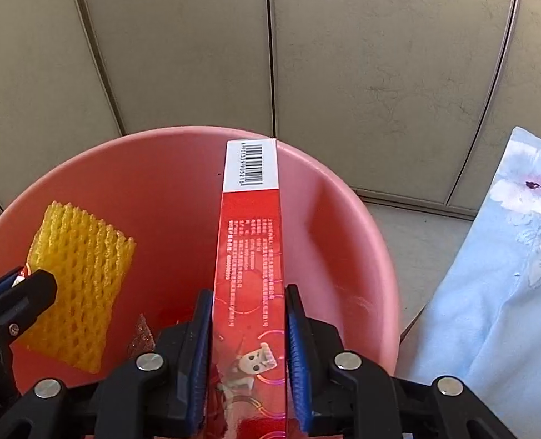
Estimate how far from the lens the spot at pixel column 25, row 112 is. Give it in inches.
Approximately 18.4 in.
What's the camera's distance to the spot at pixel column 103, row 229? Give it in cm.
Approximately 16.5 cm.
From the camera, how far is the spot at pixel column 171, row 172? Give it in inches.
Approximately 8.8 in.
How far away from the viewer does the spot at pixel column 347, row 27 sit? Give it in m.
Approximately 0.481 m.
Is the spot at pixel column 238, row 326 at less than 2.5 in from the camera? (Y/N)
N.
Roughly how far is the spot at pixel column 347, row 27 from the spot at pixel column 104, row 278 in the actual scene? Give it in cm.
Approximately 51.5 cm.
